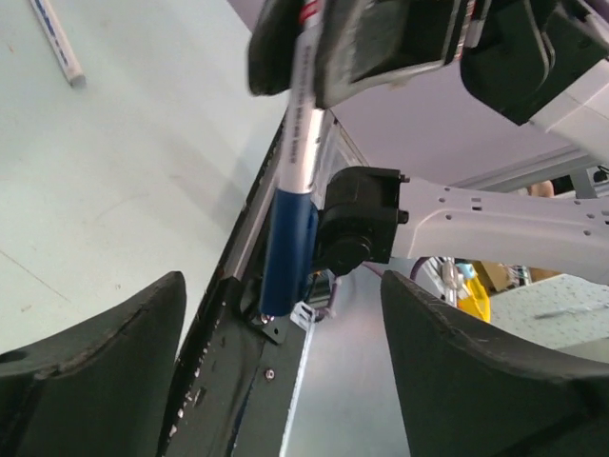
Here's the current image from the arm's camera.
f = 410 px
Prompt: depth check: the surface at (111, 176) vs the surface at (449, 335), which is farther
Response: the surface at (111, 176)

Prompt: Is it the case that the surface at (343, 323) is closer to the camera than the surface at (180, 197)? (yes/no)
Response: no

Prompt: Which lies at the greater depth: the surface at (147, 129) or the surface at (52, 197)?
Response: the surface at (147, 129)

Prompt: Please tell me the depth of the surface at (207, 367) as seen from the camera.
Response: about 34.2 cm

